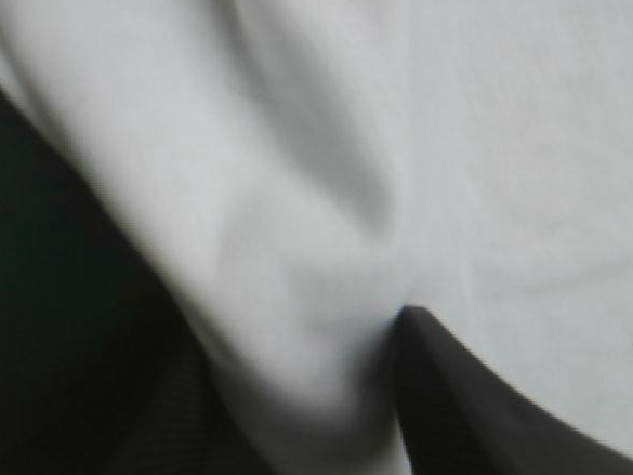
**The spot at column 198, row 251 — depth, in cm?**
About 10.0 centimeters.

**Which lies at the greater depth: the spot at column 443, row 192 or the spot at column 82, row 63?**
The spot at column 443, row 192 is the farther one.

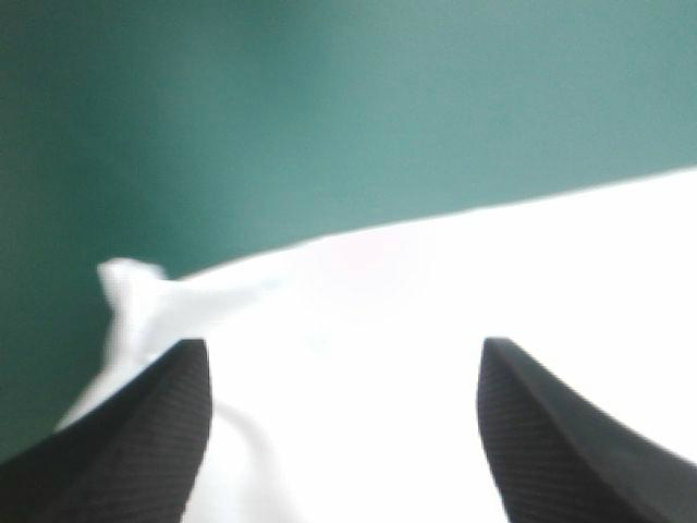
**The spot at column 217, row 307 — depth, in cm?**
About 24.0 centimeters.

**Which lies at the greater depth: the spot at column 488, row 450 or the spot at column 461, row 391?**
The spot at column 461, row 391 is the farther one.

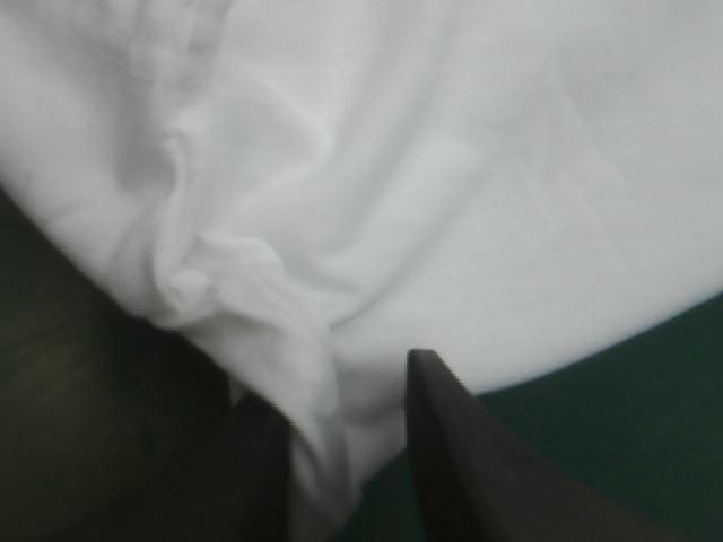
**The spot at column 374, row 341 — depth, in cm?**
About 14.0 centimeters.

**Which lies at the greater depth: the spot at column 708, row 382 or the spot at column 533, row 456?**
The spot at column 708, row 382 is the farther one.

